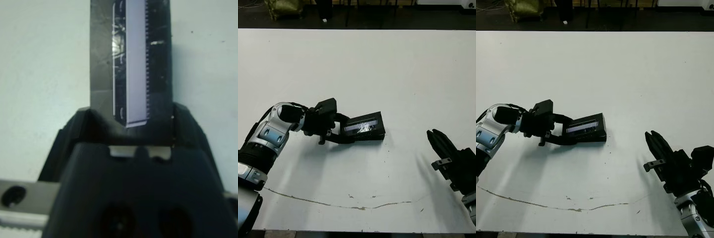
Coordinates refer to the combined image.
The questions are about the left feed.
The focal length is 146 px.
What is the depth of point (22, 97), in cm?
14.4
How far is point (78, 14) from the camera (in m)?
0.179
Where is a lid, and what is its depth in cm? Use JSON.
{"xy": [131, 65], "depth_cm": 9.1}
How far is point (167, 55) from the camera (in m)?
0.090
